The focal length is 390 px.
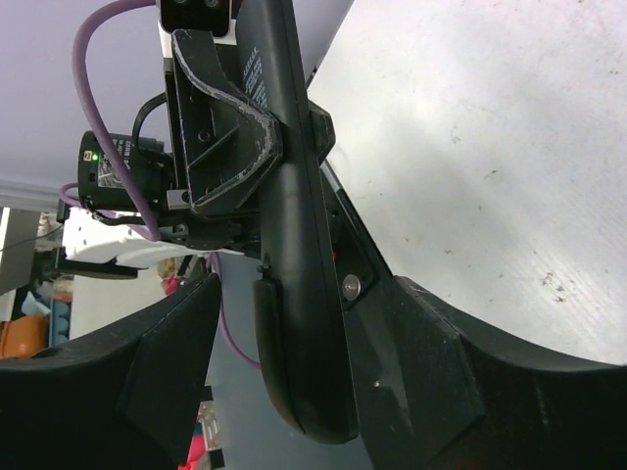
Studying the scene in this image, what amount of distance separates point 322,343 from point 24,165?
640 mm

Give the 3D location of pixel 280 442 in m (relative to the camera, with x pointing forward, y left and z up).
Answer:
(0.540, 0.044, -0.294)

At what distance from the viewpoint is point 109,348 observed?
7.5cm

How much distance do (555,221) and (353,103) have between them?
0.299 metres

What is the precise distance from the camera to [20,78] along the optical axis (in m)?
0.493

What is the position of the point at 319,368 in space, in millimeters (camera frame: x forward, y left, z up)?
(126, -3, -44)

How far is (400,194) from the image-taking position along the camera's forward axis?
41.0cm

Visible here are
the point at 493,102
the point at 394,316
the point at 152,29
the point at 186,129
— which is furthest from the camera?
the point at 152,29

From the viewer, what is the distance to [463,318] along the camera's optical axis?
0.319ft

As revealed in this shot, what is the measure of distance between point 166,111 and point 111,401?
0.631 m

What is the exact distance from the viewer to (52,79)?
19.92 inches

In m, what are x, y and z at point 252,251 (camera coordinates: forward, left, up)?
(0.404, 0.062, -0.018)

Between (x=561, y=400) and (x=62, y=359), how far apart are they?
7.6 cm

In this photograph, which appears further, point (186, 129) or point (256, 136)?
point (186, 129)

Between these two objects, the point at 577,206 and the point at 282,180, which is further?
the point at 577,206

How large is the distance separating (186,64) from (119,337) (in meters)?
0.146

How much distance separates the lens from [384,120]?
0.444 meters

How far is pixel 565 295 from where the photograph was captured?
10.51 inches

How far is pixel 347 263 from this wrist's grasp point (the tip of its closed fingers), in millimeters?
309

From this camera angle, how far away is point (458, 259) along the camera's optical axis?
0.342 meters

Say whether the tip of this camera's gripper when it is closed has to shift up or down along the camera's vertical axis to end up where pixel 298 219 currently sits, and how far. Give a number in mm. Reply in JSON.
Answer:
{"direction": "up", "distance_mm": 24}

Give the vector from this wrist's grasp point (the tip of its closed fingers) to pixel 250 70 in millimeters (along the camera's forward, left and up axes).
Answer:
(20, 24, 91)

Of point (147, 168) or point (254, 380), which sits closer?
point (147, 168)

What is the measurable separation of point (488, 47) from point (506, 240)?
0.577ft

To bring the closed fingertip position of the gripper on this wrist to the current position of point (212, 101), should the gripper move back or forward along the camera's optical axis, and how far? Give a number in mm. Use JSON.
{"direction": "forward", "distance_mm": 53}

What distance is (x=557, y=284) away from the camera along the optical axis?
0.892 feet

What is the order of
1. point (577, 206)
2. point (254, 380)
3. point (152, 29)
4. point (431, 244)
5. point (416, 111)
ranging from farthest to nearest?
1. point (254, 380)
2. point (152, 29)
3. point (416, 111)
4. point (431, 244)
5. point (577, 206)
